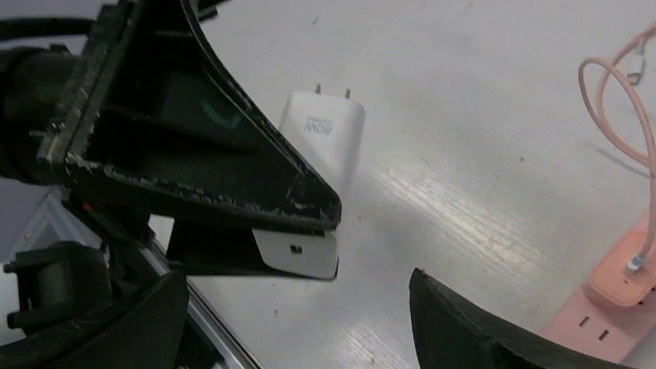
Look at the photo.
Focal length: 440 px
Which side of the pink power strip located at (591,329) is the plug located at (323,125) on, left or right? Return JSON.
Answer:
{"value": "left"}
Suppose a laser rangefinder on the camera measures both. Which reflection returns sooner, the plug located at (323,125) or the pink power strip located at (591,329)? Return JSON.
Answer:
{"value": "the plug"}
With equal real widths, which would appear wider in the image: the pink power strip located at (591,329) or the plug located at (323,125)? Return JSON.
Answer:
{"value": "the plug"}
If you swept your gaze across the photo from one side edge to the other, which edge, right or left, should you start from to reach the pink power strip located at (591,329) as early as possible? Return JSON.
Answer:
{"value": "right"}
